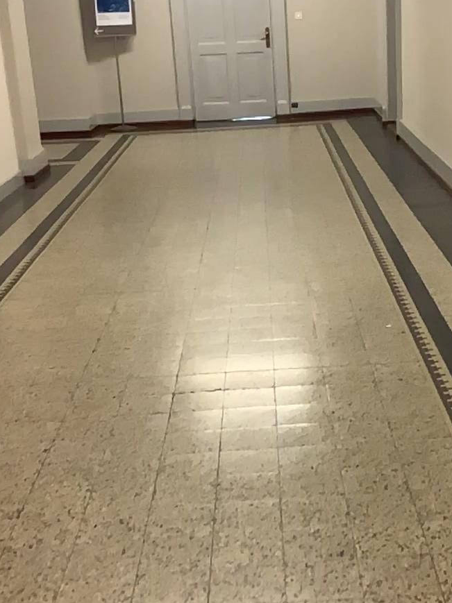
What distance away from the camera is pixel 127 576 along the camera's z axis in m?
3.02

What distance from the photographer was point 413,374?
4.37 meters

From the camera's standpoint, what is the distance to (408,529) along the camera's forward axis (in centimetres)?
315

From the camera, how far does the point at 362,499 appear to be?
3373 mm

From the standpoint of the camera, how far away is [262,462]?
3.68 meters

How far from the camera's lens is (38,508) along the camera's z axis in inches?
137
